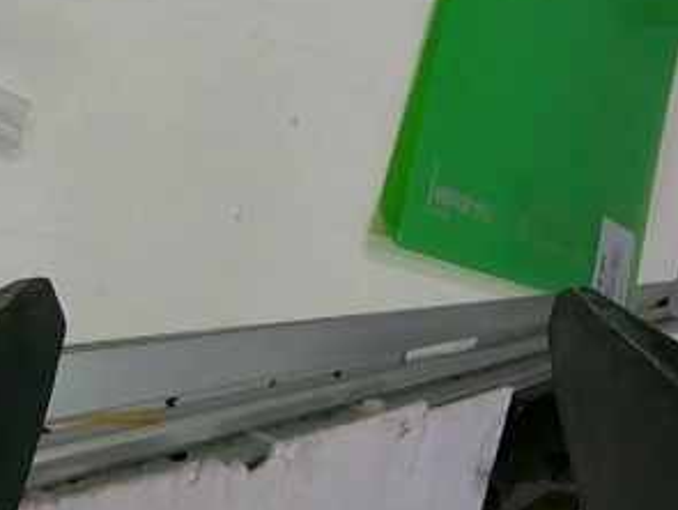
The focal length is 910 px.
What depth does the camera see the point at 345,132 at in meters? Its depth is about 0.319 meters.
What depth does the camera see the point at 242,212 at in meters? Its depth is about 0.284 meters.
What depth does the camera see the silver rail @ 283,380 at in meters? Its depth is about 0.338 meters.
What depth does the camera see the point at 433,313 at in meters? Its depth is about 0.410 meters.
